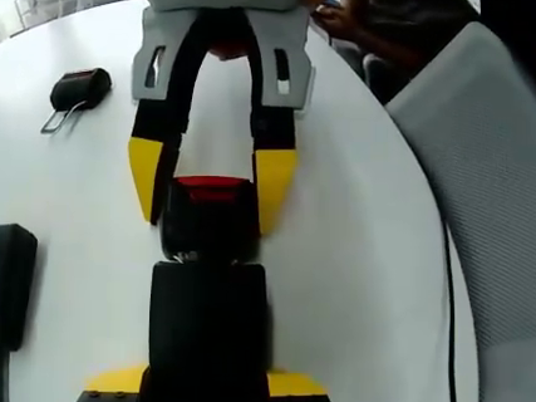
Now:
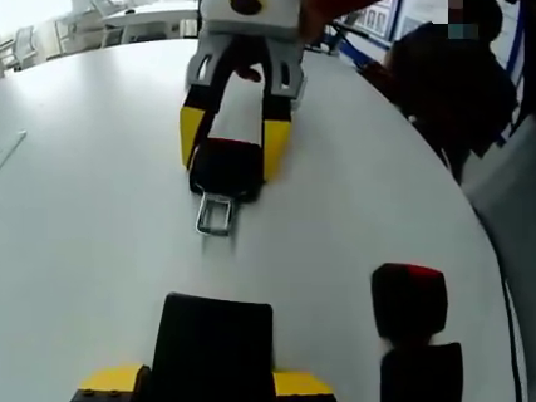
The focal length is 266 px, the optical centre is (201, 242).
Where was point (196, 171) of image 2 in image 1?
moved
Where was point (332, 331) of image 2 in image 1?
[120, 240]
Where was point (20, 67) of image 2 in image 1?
out of view
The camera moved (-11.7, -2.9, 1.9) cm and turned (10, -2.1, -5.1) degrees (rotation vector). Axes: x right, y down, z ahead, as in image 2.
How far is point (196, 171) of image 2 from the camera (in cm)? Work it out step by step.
Match in image 1: it moved, so can't triangulate
Estimated depth: about 17.5 cm
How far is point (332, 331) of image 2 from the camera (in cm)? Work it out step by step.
Match in image 1: (120, 240)
Lens distortion: too large to triangulate
Estimated depth: about 13.2 cm
